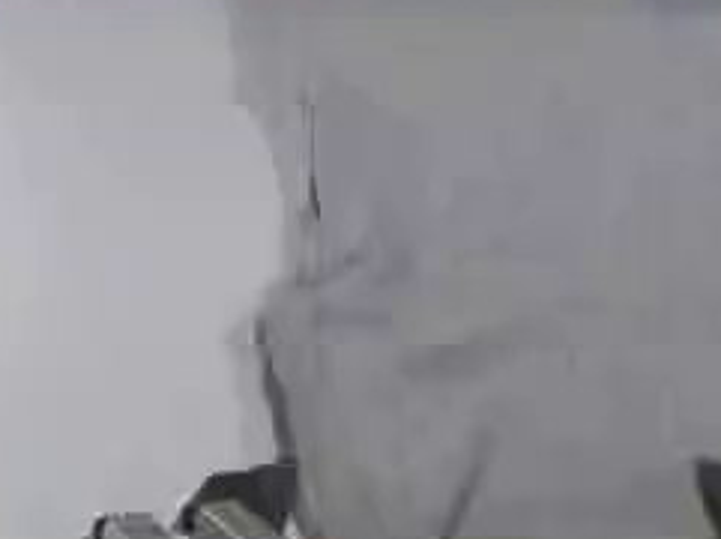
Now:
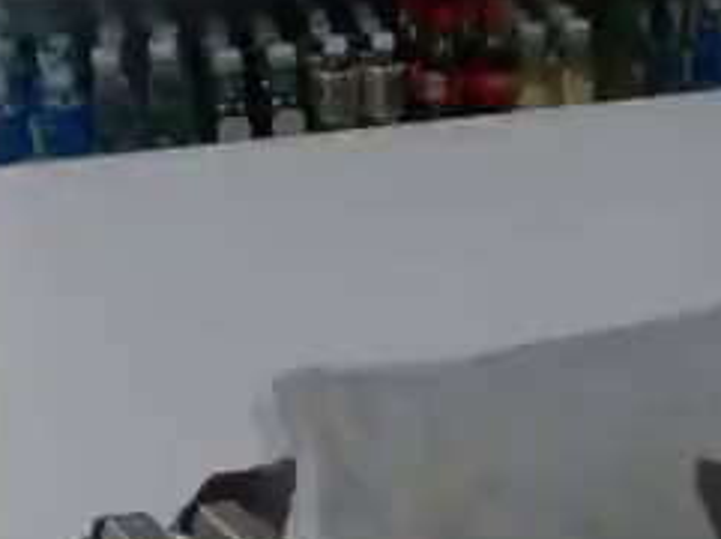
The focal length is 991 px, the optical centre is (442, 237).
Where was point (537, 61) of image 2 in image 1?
hidden
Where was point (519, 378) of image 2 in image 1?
[313, 171]
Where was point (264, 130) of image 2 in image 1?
hidden
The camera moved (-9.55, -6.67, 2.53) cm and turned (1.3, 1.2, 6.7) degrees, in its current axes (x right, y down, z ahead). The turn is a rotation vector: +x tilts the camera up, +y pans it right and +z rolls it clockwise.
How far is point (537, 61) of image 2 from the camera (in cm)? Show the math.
Same point in image 1: hidden, so can't triangulate
Depth by eye ~ 140.8 cm
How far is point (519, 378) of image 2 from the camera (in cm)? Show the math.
Same point in image 1: (313, 171)
Lens distortion: small
Without the rotation = (313, 171) rotated by (-1.3, -1.2, -6.7) degrees = (287, 210)
Parallax in x = 287 - 519 = -232 px
Pixels from centre = 287 - 442 = -155 px
Depth = (focal length * move right - pixels from centre * move ahead) / parallax = (991 * (-9.55) - (-155) * 2.53) / (-232) = (-9464.05 - (-392.15)) / (-232) = -9071.9 / (-232) = 39.1 cm
